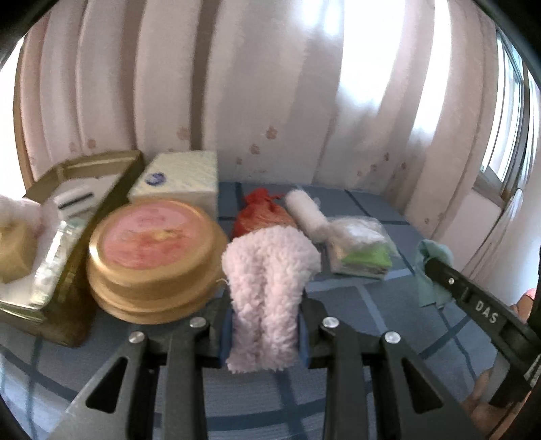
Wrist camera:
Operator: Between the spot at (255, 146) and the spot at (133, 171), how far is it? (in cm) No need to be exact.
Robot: roughly 19 cm
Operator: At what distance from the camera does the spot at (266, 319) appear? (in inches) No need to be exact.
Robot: roughly 3 in
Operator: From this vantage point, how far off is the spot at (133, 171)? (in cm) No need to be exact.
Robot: roughly 23 cm
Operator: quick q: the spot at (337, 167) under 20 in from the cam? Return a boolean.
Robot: true
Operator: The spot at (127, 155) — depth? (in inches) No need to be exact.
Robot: roughly 10 in
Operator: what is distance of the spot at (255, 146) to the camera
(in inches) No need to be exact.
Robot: roughly 12 in
